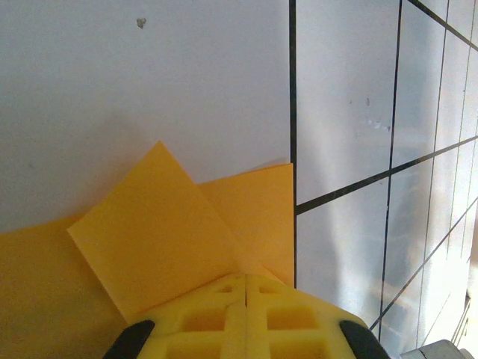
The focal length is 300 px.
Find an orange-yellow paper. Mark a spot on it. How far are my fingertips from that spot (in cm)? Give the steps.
Where the fingertips would meet: at (242, 288), depth ≈ 9.4 cm
Orange-yellow paper: at (154, 241), depth ≈ 7.1 cm
Forward = object depth - fingertip depth = 7.1 - 9.4 = -2.3 cm
Right of the fingertips ≈ -2.1 cm
Down from the fingertips ≈ -2.0 cm
Total distance = sqrt(forward^2 + right^2 + down^2) = sqrt((-2.3)^2 + (-2.1)^2 + (-2.0)^2) = 3.7 cm
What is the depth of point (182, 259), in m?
0.077
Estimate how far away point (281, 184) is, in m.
0.104
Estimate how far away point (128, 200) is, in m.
0.065
